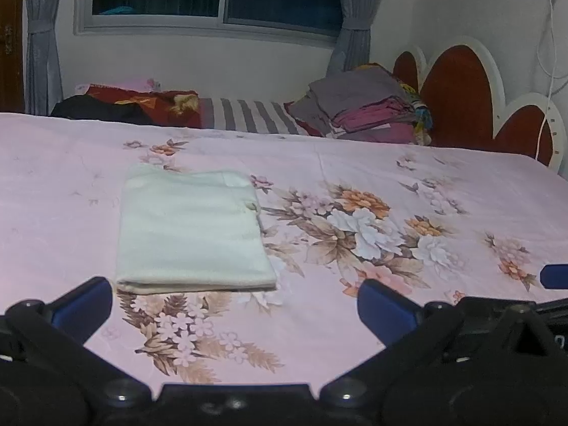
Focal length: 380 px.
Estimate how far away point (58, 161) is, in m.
0.644
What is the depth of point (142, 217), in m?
0.452
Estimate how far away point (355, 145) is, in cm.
90.2
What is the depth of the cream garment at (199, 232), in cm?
46.0
